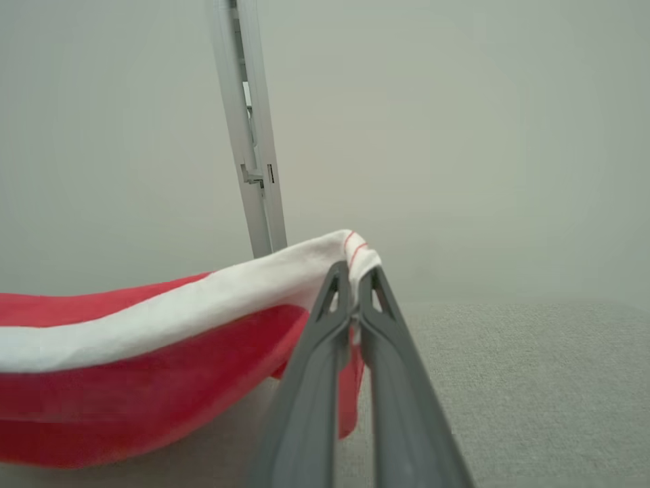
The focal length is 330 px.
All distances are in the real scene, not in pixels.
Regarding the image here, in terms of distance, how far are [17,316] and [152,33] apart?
0.592 m

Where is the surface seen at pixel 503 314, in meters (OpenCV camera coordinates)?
(0.207, 0.082, 0.374)

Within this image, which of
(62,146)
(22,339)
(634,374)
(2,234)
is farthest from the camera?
(2,234)

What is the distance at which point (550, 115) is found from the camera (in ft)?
1.819

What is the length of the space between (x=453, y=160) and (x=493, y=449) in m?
0.490

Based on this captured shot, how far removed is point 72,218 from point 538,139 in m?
0.934

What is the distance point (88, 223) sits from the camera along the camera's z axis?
28.27 inches

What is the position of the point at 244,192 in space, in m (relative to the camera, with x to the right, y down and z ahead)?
(-0.157, -0.101, 0.667)

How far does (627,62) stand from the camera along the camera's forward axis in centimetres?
51.3

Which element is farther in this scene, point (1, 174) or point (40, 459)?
point (1, 174)

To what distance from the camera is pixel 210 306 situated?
122mm

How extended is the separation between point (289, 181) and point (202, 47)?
0.883 ft

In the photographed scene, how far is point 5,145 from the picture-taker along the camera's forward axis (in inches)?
26.23

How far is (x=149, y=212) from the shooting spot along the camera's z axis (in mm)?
697

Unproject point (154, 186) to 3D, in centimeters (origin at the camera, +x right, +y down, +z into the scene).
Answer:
(-33.9, -11.4, 67.6)

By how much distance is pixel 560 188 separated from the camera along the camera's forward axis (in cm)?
59.9

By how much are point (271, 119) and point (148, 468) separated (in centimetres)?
52.9

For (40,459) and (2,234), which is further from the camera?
(2,234)

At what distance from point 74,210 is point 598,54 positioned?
1.027 m

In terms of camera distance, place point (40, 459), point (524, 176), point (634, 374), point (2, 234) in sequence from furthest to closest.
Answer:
point (2, 234), point (524, 176), point (634, 374), point (40, 459)

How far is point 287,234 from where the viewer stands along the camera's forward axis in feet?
2.246

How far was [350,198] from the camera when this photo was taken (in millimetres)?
641

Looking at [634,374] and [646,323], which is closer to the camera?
[634,374]
